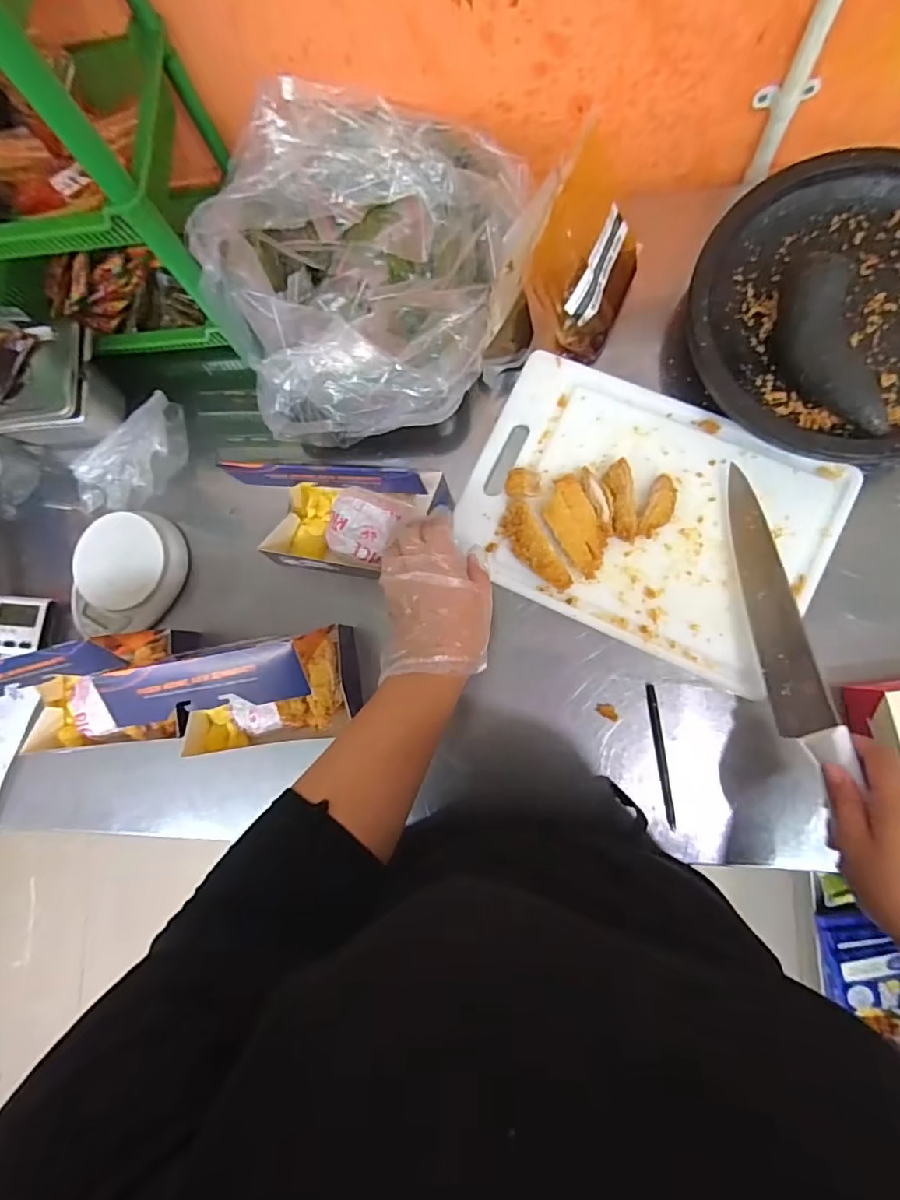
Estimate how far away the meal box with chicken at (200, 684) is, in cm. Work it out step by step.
Edge pixels: (75, 727), (359, 671)
True size across the line of sight ≈ 26.9 cm
Size in the image = √((359 - 75)² + (727 - 671)²) = 289 px
Focal length ≈ 540 px
Depth = focal length · true size / size in the image = 540 · 26.9 / 289 = 50.3 cm
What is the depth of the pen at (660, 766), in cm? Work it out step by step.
Edge pixels: (648, 683), (673, 832)
True size across the line of sight ≈ 14.5 cm
Size in the image = √((673 - 648)² + (832 - 683)²) = 151 px
Depth = focal length · true size / size in the image = 540 · 14.5 / 151 = 51.9 cm
